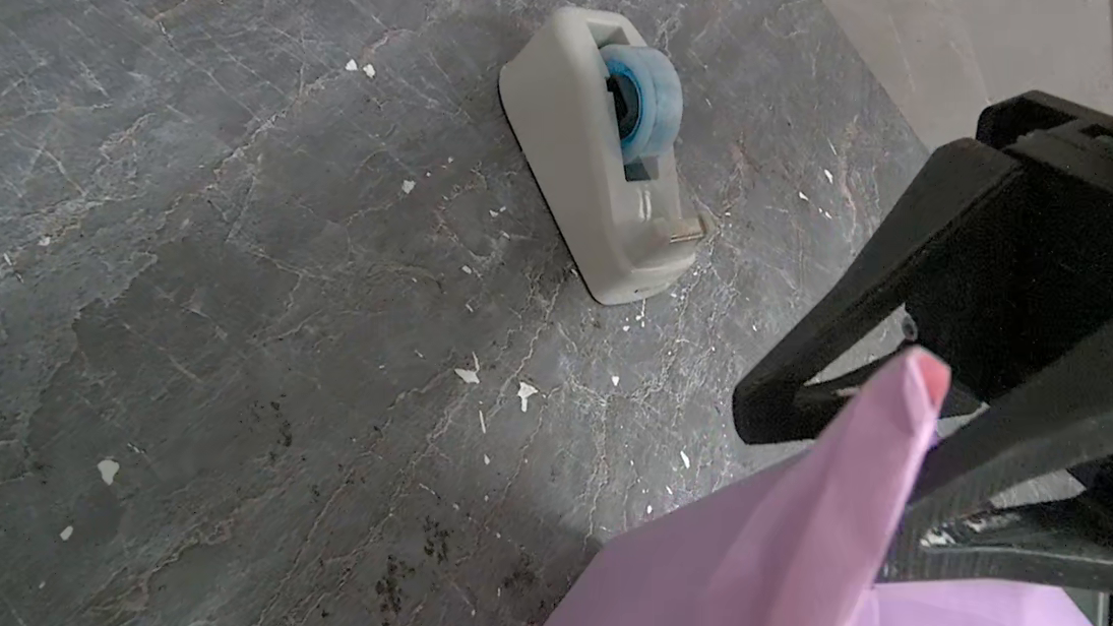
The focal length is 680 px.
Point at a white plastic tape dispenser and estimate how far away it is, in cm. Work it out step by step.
Pixel: (599, 157)
Edges: (537, 183), (680, 118)
Span in pixels = sqrt((680 - 537)**2 + (183 - 118)**2) = 157 px
Physical span ~ 6.7 cm
Depth = focal length * physical span / span in pixels = 680 * 6.7 / 157 = 29.0 cm
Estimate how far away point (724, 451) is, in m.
0.312
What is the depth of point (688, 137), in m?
0.396
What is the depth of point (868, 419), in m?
0.085
